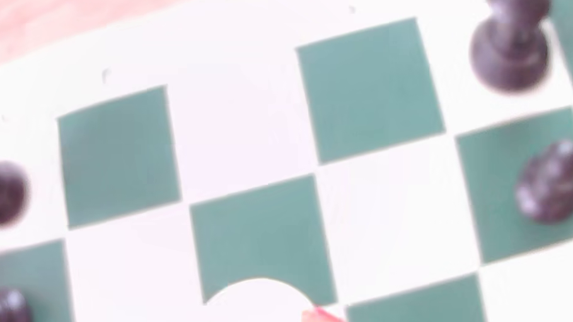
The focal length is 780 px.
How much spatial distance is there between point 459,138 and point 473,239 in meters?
0.03

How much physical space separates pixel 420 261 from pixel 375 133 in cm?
3.7

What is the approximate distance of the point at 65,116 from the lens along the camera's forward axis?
0.23 m

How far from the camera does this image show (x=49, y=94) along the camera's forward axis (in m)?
0.23

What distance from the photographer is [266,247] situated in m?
0.21

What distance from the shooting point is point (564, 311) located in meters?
0.19

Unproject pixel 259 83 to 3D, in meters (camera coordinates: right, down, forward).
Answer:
(-0.008, -0.022, 0.220)

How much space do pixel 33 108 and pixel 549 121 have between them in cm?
15.5

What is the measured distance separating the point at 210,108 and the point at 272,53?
2.4 cm

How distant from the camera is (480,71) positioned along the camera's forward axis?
20.6cm

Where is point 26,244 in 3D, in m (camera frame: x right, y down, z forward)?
(-0.078, 0.025, 0.223)

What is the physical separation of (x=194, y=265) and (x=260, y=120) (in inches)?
1.74

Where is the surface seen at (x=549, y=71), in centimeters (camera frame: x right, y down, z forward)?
(7.4, -2.5, 20.5)

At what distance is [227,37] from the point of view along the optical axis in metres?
0.23

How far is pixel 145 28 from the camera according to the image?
0.762 feet

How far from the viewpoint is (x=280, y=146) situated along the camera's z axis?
21.5 cm

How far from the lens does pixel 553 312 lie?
0.19 metres

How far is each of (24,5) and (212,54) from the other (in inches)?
2.82
